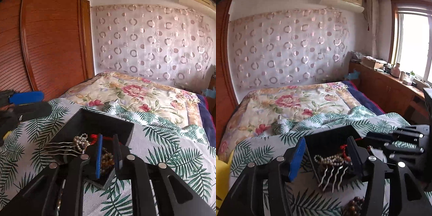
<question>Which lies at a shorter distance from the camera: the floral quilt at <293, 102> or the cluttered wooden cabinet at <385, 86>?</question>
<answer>The floral quilt.</answer>
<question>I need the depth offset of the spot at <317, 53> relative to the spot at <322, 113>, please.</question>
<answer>96 cm.</answer>
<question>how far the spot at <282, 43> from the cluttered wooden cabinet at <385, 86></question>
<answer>185 cm.</answer>
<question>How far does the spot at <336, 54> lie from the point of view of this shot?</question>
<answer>186 cm.</answer>
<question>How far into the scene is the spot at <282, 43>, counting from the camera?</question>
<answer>145 cm.</answer>
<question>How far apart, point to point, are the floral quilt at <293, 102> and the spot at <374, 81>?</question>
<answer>132 cm.</answer>
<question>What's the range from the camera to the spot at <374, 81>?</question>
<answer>153 cm.</answer>
